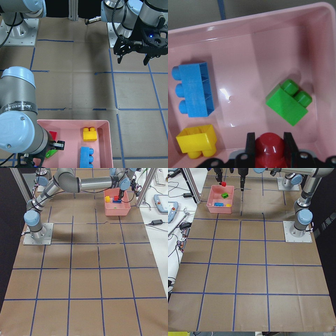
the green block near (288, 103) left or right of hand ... right
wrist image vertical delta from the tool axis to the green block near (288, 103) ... up: 1.8cm
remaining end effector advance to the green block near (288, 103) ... 10.7cm
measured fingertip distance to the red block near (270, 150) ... 2.6cm
